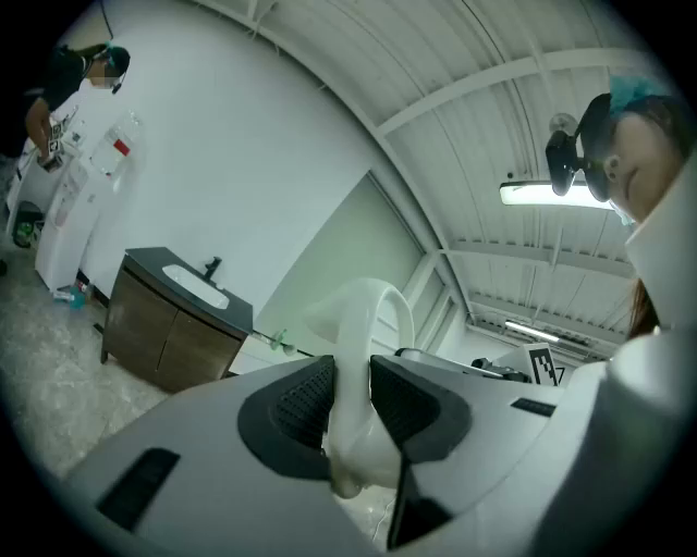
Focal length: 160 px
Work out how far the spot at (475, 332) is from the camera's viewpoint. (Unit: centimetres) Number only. 417.3
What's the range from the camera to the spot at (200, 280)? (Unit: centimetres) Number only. 90.1
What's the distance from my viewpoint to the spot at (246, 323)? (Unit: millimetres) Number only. 860
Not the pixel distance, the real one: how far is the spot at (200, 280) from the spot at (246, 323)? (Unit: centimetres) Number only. 48.4
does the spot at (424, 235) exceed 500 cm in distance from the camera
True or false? false
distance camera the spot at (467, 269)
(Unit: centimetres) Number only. 272.7
